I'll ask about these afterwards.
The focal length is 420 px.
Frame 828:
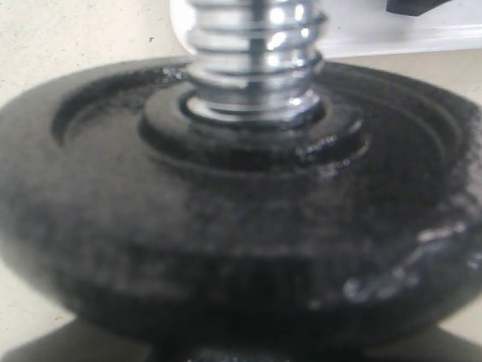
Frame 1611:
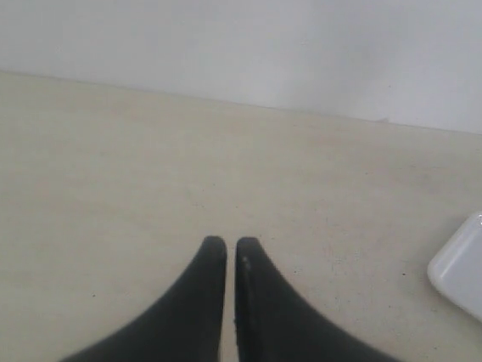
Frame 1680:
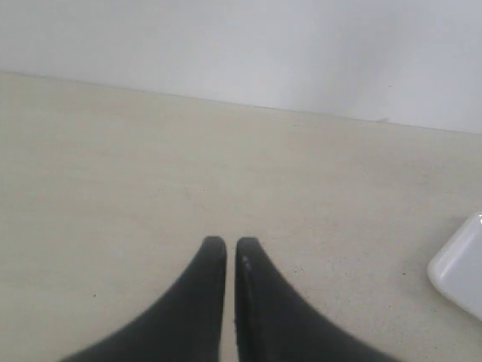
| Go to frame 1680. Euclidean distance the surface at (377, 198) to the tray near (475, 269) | 12.6 centimetres. |
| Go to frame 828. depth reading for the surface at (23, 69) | 27.3 centimetres. |
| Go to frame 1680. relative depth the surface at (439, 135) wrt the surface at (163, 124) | 11.8 centimetres. |
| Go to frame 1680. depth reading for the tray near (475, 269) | 43.0 centimetres. |
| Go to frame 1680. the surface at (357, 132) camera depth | 66.0 centimetres. |
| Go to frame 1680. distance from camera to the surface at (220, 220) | 42.8 centimetres. |
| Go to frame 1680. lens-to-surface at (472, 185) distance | 57.1 centimetres. |
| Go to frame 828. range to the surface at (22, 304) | 23.8 centimetres. |
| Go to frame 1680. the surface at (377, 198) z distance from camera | 50.9 centimetres. |
